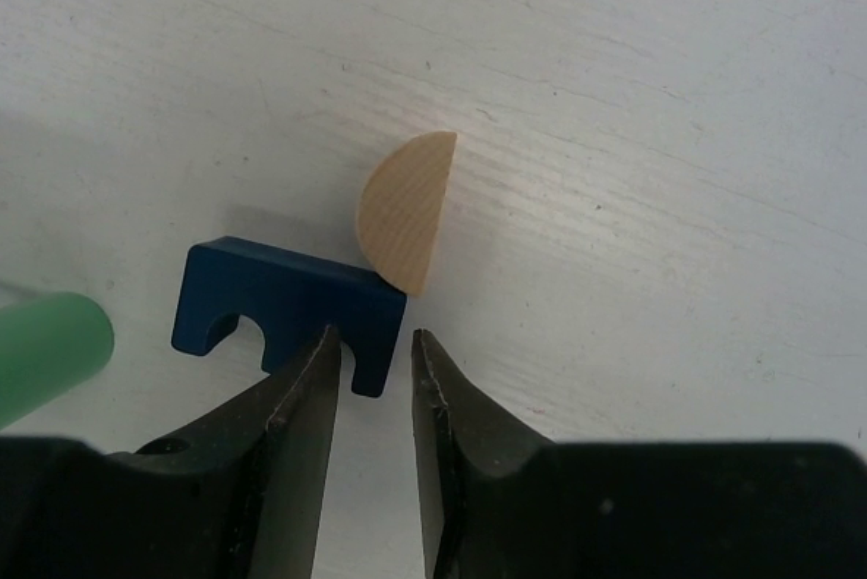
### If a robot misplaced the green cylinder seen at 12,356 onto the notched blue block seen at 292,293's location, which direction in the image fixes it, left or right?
left

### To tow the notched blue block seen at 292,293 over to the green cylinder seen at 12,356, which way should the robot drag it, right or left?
left

